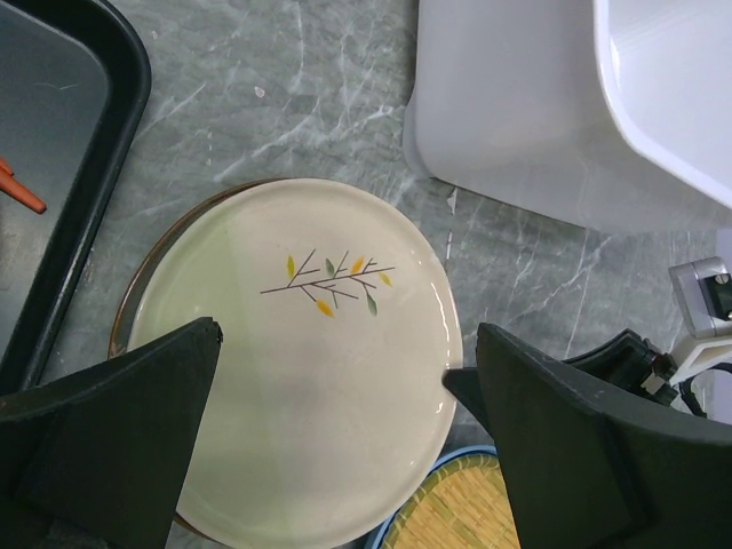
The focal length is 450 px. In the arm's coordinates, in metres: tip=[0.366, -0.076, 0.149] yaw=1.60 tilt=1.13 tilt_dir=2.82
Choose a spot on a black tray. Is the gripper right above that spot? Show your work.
Black tray: pixel (74, 65)
Spot straight below the gripper: (234, 332)
Error right in the picture ≈ -0.082 m
Error up in the picture ≈ 0.131 m
Picture right, in the arm's axes = (cos(yaw), sin(yaw)) = (cos(1.60), sin(1.60)) = (-0.029, 1.000)
Picture up, in the arm's axes = (-sin(yaw), cos(yaw)) = (-1.000, -0.029)
Move = error right · picture right + error up · picture up = -0.082 · (-0.029, 1.000) + 0.131 · (-1.000, -0.029) = (-0.129, -0.086) m
Target = tip + move = (0.366, -0.076) + (-0.129, -0.086) = (0.237, -0.162) m
Length of the move = √((-0.129)² + (-0.086)²) = 0.155 m
Lined up (within 0.02 m)? 0.155 ≥ 0.02, so no
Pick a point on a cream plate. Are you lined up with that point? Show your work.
Cream plate: pixel (328, 412)
Spot straight below the gripper: (234, 332)
Error right in the picture ≈ 0.061 m
Error up in the picture ≈ -0.046 m
Picture right, in the arm's axes = (cos(yaw), sin(yaw)) = (cos(1.60), sin(1.60)) = (-0.029, 1.000)
Picture up, in the arm's axes = (-sin(yaw), cos(yaw)) = (-1.000, -0.029)
Move = error right · picture right + error up · picture up = 0.061 · (-0.029, 1.000) + (-0.046) · (-1.000, -0.029) = (0.044, 0.062) m
Target = tip + move = (0.366, -0.076) + (0.044, 0.062) = (0.410, -0.014) m
Length of the move = √(0.044² + 0.062²) = 0.076 m
Lined up (within 0.02 m)? 0.076 ≥ 0.02, so no
